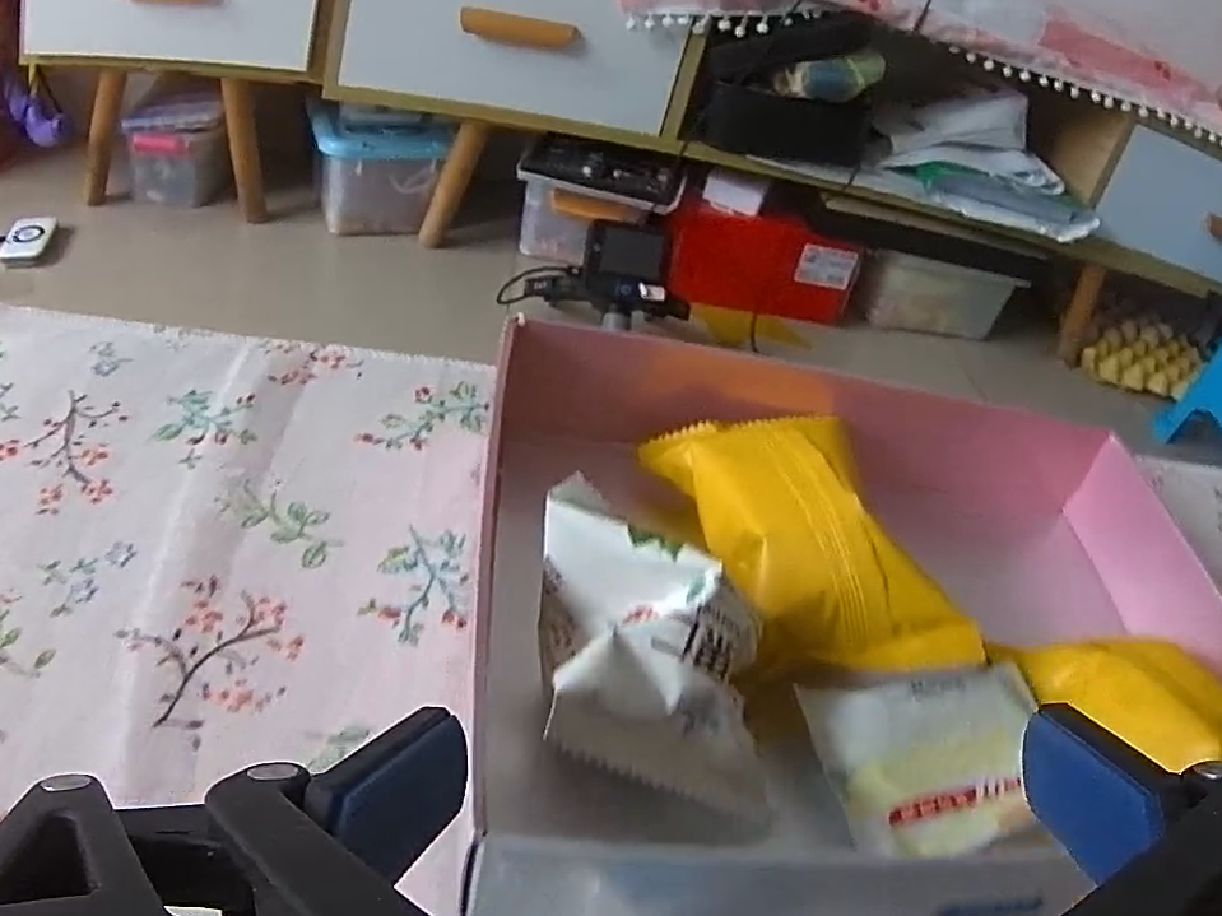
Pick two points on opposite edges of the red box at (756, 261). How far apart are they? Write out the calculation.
Real span ≈ 13.2 cm
Opposite edges: (741, 311), (774, 208)
Span in the image = √((774 - 741)² + (311 - 208)²) = 108 px
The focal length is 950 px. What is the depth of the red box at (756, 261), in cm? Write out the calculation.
Distance from the camera = focal length · real span / span in the image = 950 · 13.2 / 108 = 116.1 cm
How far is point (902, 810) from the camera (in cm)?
23.8
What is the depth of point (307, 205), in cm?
105.1
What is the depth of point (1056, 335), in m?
1.38
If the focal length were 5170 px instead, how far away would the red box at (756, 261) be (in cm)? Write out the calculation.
Distance from the camera = focal length · real span / span in the image = 5170 · 13.2 / 108 = 631.9 cm
